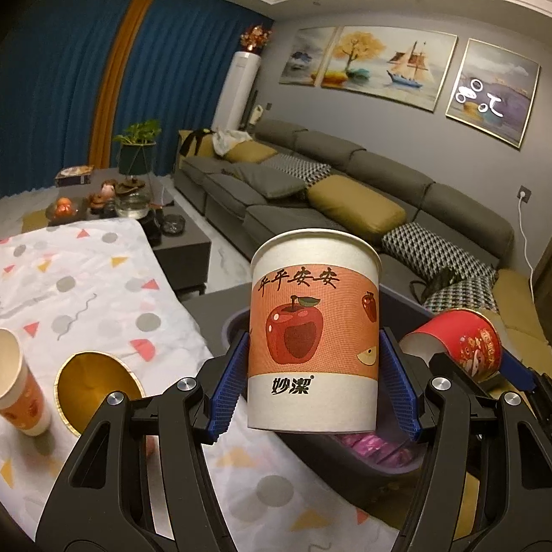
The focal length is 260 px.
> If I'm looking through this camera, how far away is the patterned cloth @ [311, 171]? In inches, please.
Around 70.4 inches.
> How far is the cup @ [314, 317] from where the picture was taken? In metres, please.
Around 0.090 metres.
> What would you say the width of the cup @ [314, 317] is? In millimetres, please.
Around 51 millimetres.
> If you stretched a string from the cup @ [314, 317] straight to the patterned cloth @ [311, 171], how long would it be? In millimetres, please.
Around 1851 millimetres.
